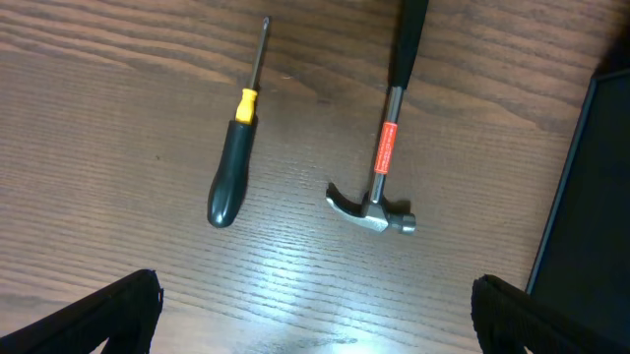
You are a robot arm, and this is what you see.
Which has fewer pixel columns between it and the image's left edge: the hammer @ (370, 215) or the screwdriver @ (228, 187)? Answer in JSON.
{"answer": "the screwdriver"}
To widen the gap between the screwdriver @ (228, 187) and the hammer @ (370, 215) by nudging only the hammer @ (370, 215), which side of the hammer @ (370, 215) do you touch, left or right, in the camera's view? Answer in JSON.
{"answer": "left"}
